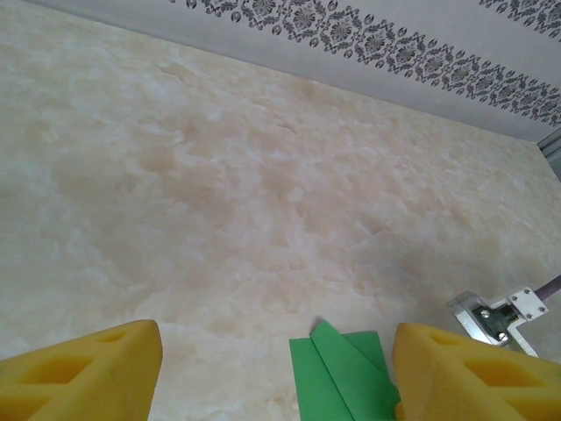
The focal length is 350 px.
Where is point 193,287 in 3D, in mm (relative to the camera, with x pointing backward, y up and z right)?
(-300, -64, -71)

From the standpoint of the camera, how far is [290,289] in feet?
1.097

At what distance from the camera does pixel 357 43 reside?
51.6 cm

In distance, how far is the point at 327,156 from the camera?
17.80 inches

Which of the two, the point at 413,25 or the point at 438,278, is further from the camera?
the point at 413,25

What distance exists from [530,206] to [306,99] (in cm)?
43.1

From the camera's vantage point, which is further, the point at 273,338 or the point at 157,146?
the point at 157,146

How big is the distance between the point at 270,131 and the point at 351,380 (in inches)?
11.58

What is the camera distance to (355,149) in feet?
1.583

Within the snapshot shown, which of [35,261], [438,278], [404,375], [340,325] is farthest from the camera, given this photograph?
[438,278]

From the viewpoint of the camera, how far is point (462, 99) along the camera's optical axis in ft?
2.072

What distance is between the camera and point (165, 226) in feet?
1.048

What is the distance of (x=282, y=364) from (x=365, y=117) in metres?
0.387

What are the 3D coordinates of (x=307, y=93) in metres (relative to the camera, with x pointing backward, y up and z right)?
(-0.508, 0.177, 0.048)

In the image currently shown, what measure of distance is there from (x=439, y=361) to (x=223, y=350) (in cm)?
24.0

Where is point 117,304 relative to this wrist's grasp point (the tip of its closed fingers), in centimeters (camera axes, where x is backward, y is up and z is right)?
(-17.7, -3.8, -12.5)

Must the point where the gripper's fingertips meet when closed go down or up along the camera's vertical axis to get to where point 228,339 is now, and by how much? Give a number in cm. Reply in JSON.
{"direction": "down", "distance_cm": 7.2}

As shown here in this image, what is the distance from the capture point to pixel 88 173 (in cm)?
31.7

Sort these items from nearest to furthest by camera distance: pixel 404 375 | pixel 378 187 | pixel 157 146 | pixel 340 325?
pixel 404 375 → pixel 340 325 → pixel 157 146 → pixel 378 187

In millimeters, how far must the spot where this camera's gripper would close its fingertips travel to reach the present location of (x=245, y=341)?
215

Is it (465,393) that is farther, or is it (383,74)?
(383,74)

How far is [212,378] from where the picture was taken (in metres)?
0.269

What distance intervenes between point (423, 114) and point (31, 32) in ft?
1.906

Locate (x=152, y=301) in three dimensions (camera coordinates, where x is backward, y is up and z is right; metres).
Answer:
(-0.281, -0.072, -0.100)

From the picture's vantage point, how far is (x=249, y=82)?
0.471 m

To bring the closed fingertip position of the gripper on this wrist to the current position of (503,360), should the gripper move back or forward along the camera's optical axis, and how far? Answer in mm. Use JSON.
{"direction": "back", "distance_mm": 23}

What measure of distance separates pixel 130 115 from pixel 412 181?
380 mm
